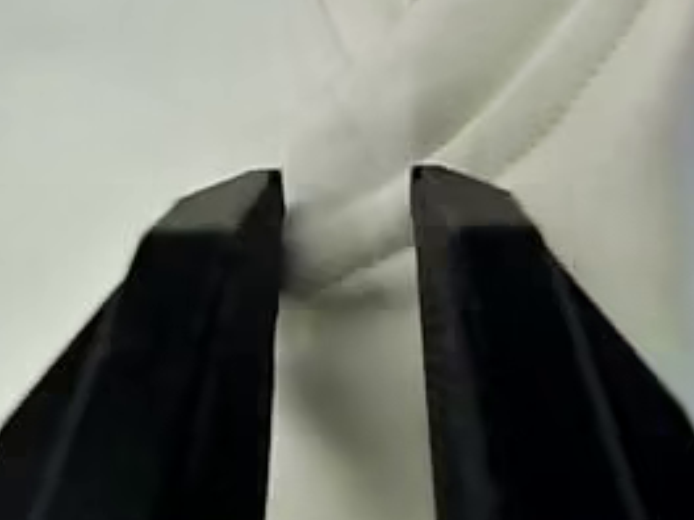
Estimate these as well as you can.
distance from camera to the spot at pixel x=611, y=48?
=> The camera is separated from the spot at pixel x=611, y=48 by 106 millimetres.
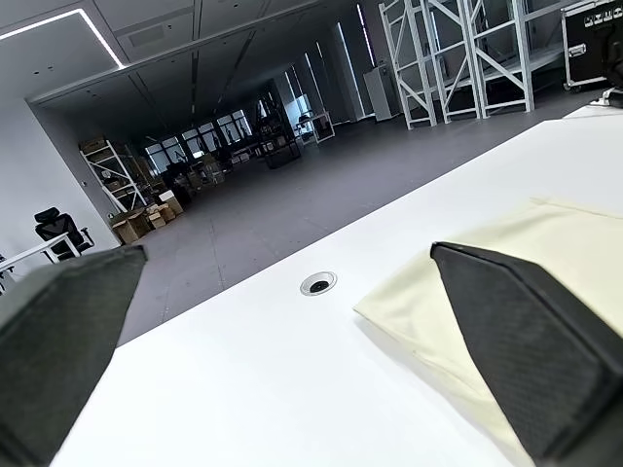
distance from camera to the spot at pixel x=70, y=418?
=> The camera is separated from the spot at pixel x=70, y=418 by 60 millimetres.
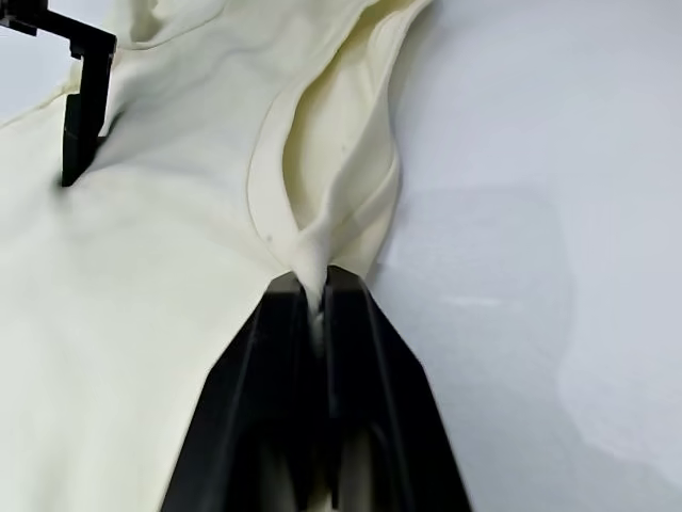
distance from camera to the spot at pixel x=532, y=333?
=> The camera is separated from the spot at pixel x=532, y=333 by 86 millimetres.
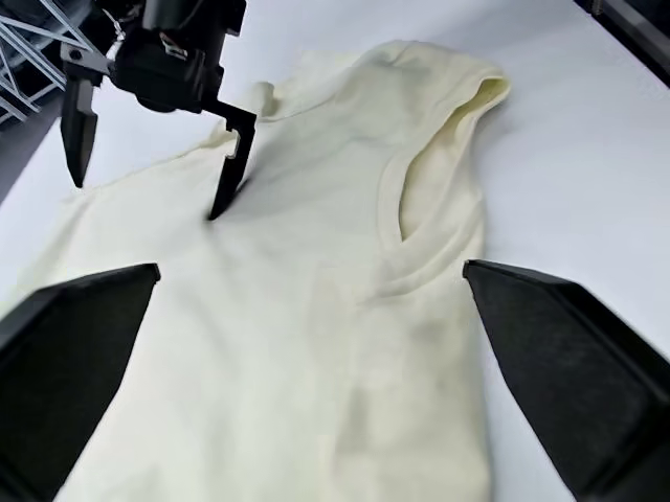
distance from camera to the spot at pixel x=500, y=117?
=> The camera is separated from the spot at pixel x=500, y=117 by 205 millimetres.
